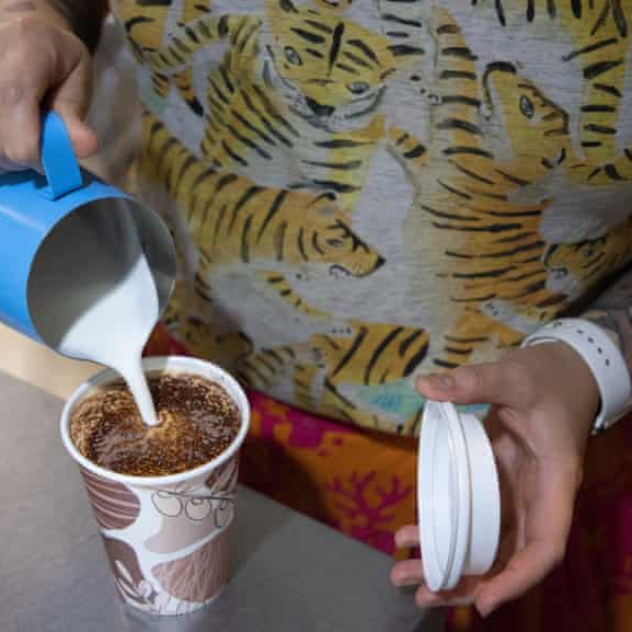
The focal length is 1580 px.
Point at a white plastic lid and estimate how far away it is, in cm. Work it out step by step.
Location: (456, 496)
Opposite edges: (451, 404), (456, 584)
Apparent size = sqrt((456 - 451)^2 + (584 - 404)^2) = 180 px
True size: about 8.4 cm
Distance from the camera = focal length * true size / apparent size = 1580 * 8.4 / 180 = 73.7 cm
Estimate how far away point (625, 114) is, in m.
0.805
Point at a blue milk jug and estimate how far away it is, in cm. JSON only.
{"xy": [39, 239], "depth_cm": 72.5}
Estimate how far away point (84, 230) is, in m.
0.815
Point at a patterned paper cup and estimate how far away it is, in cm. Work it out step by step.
Location: (165, 510)
Opposite edges: (161, 357), (168, 613)
Apparent size = sqrt((168 - 161)^2 + (613 - 357)^2) = 256 px
True size: about 12.2 cm
Distance from the camera = focal length * true size / apparent size = 1580 * 12.2 / 256 = 75.3 cm
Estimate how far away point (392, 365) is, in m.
0.913
